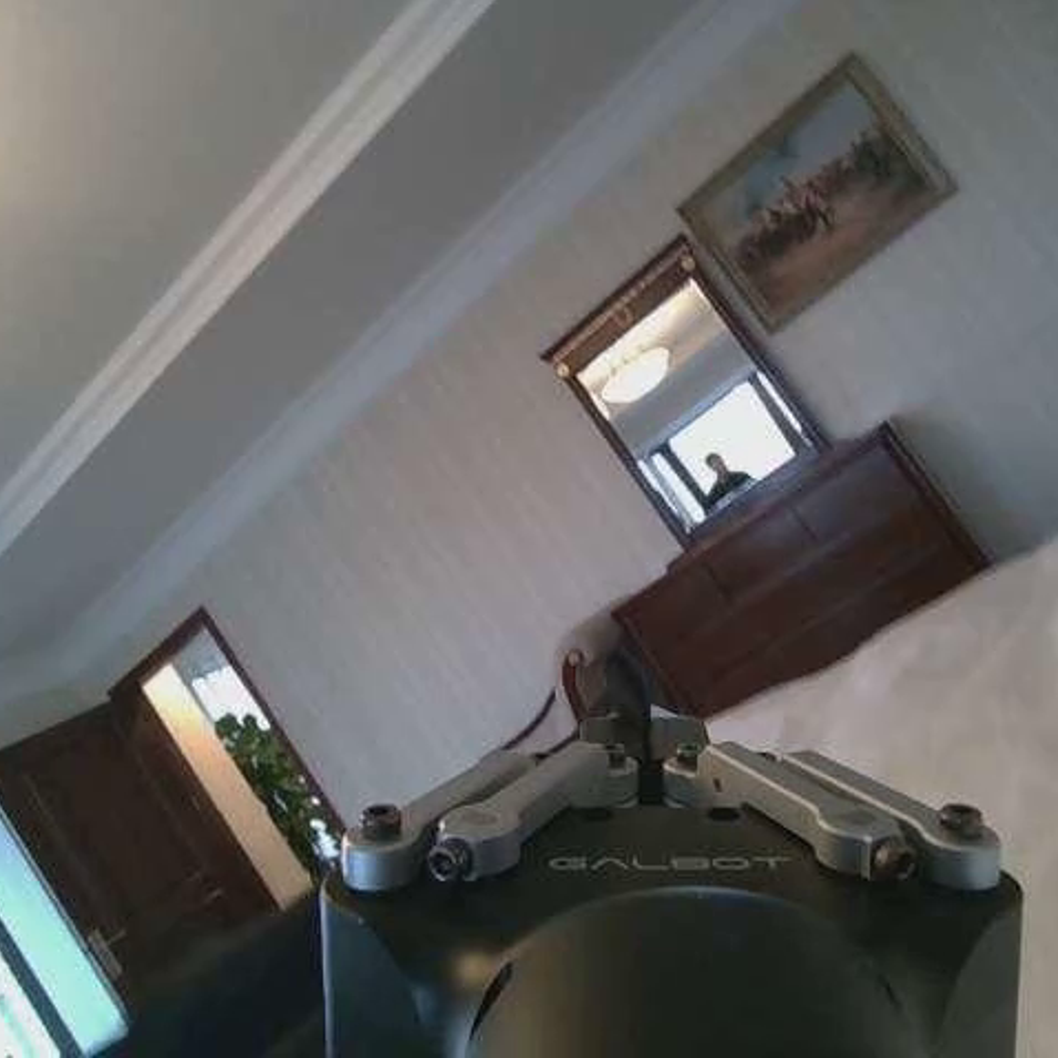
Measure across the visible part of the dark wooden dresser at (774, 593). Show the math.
True size ≈ 113.6 cm
Edges: (654, 670), (936, 490)
Size in the image = √((936 − 654)² + (670 − 490)²) = 335 px
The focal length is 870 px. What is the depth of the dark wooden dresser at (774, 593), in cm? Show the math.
Depth = focal length × true size ÷ size in the image = 870 × 113.6 ÷ 335 = 295.0 cm
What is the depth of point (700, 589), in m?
3.041
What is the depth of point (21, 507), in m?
3.303
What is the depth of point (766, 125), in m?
3.156
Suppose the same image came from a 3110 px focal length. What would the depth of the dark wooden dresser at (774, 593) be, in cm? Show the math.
Depth = focal length × true size ÷ size in the image = 3110 × 113.6 ÷ 335 = 1054.6 cm
